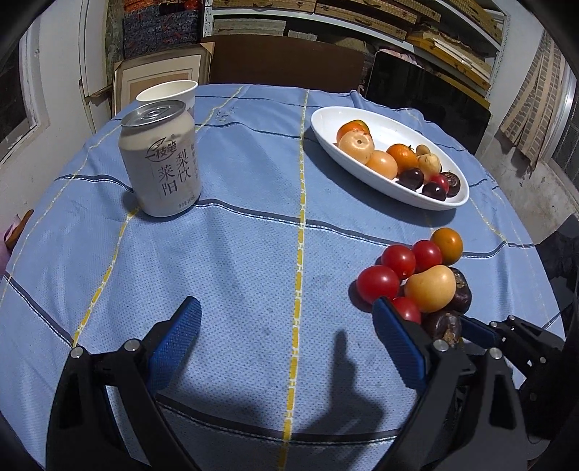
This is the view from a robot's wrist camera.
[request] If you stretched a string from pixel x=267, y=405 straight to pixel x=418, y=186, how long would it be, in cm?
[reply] 26.6 cm.
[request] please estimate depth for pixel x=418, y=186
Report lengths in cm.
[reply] 22.9 cm.
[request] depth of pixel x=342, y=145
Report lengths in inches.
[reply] 8.6 in.
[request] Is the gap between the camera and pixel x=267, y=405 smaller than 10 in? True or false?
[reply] True.
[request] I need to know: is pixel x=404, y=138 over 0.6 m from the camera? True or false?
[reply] False.
